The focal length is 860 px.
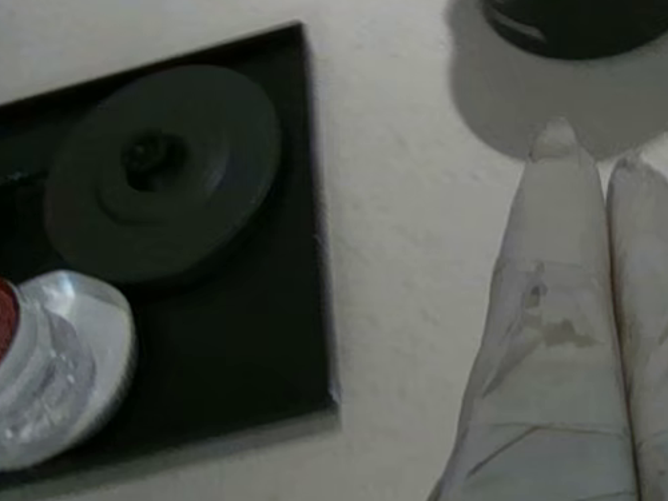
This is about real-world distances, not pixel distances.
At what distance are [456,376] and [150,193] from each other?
20.0 cm

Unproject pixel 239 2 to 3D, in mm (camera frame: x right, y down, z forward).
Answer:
(-57, -160, 577)

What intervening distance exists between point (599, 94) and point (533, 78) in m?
0.039

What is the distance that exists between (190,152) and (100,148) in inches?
2.34

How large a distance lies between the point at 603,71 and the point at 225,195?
0.693 ft

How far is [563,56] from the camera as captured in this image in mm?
451

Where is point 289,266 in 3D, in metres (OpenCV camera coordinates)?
(-0.020, 0.008, 0.455)

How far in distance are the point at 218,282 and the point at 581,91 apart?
215 mm

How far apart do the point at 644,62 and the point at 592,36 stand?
0.035 m

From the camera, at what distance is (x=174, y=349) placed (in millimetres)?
459

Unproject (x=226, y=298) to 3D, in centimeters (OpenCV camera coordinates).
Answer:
(-5.2, 2.4, 46.2)

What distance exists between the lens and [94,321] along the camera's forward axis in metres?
0.450

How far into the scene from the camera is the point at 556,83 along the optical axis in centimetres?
45.4

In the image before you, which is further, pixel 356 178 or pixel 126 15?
pixel 126 15

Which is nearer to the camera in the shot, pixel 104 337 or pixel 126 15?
pixel 104 337

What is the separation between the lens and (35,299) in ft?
1.543

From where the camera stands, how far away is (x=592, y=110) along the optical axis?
43.7cm

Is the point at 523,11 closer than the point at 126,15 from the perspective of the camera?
Yes

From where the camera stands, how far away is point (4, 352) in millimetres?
401

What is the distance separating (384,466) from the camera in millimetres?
389

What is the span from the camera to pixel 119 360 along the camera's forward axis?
0.438m
